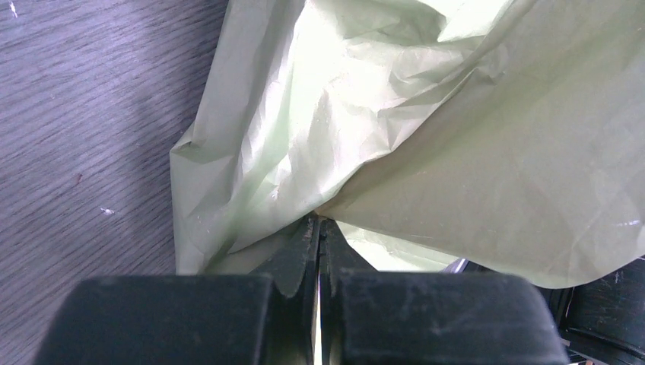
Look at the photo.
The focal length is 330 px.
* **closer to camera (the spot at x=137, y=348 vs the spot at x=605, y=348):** the spot at x=137, y=348
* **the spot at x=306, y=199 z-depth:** 0.121 m
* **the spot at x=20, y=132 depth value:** 0.083 m
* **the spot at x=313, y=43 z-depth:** 0.104 m
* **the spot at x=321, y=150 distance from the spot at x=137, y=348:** 0.095 m
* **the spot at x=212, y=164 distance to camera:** 0.106 m
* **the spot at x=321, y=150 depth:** 0.119 m
